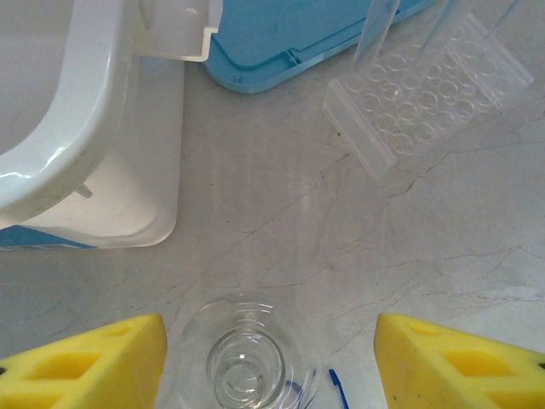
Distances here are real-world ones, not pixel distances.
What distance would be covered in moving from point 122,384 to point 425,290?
0.22 m

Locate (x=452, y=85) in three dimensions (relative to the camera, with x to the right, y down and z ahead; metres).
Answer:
(0.147, -0.096, 0.264)

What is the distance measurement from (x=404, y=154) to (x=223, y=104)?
0.15 meters

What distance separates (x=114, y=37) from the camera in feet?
0.28

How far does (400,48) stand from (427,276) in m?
0.17

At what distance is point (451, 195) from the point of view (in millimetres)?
254

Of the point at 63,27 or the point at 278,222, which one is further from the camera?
the point at 63,27

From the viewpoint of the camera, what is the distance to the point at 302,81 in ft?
0.93

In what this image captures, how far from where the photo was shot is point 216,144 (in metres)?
0.27

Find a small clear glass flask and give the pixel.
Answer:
(246, 375)

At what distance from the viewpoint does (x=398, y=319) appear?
0.08 metres

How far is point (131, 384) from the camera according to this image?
71mm

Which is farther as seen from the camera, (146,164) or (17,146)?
(146,164)

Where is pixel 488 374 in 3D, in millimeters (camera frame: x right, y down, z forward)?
(45, 35, 68)

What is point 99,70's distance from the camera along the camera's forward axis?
8.1 cm

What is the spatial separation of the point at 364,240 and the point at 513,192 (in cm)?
12.5

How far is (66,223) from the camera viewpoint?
0.14 metres

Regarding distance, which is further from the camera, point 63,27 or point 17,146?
point 63,27
